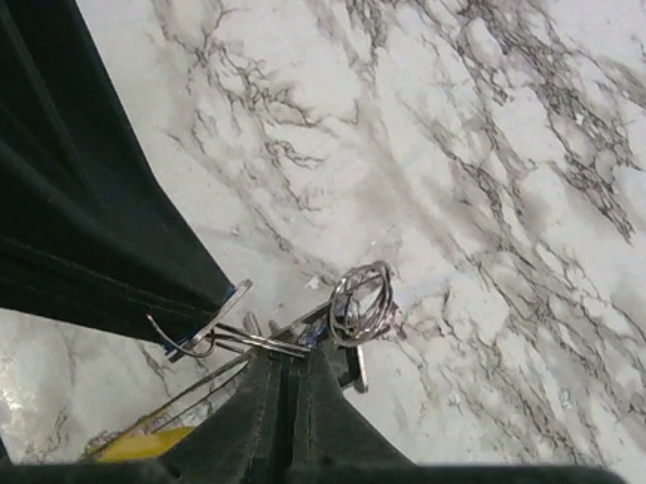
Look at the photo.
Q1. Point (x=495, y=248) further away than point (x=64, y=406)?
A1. Yes.

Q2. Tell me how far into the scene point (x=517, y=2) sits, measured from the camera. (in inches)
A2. 17.0in.

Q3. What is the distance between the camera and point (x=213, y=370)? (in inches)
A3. 11.9in.

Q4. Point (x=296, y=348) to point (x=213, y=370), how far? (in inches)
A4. 7.0in.

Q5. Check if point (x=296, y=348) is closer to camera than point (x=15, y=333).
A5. Yes.

